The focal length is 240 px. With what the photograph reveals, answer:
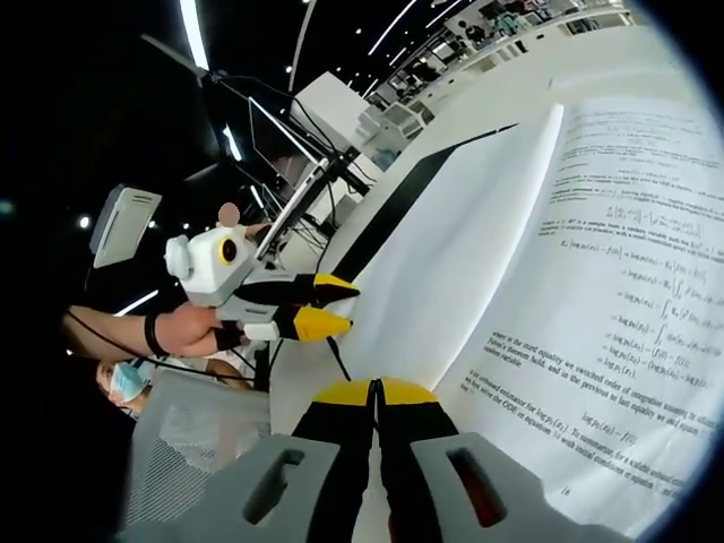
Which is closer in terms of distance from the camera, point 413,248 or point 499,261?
point 499,261

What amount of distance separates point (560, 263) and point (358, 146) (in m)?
4.358

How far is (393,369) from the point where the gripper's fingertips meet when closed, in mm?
14

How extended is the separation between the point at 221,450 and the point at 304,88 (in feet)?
16.642

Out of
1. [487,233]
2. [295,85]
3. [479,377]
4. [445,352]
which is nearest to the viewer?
[479,377]

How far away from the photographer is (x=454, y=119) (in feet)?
1.400

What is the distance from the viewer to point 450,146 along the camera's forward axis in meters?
0.322

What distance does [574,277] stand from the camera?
2.89 inches

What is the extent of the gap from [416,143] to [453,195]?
0.416 metres

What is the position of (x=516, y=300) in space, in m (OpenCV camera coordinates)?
(0.066, 0.011, 0.094)

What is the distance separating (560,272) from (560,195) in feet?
0.177

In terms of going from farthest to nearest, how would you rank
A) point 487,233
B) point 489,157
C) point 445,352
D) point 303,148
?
point 303,148 → point 489,157 → point 487,233 → point 445,352

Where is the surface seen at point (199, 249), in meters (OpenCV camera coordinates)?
(-0.160, -0.025, 0.180)

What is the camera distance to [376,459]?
4.07 inches

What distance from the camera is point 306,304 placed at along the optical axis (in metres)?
0.255

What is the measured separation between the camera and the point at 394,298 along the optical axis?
0.184 metres

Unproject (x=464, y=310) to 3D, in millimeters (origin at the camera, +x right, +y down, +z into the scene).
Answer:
(49, 18, 118)

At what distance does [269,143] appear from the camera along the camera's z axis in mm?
529

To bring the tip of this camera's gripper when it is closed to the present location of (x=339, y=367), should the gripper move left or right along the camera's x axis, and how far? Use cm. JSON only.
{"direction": "left", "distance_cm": 3.1}

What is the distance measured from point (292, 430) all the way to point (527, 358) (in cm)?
20.7

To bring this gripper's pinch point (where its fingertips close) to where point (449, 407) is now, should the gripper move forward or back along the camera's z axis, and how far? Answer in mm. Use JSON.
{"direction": "back", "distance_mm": 37}

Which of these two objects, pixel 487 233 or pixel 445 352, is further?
pixel 487 233

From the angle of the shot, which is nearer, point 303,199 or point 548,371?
point 548,371

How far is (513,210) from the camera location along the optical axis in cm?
12.8

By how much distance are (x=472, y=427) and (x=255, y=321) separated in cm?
18.5

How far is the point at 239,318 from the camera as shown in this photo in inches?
7.55

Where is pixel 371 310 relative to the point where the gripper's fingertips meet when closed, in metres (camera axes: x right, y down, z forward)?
(-0.004, -0.033, 0.075)
